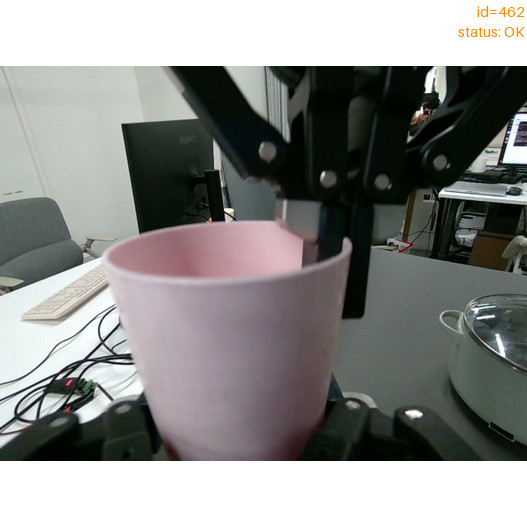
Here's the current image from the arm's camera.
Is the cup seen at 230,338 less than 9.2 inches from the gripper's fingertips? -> Yes.
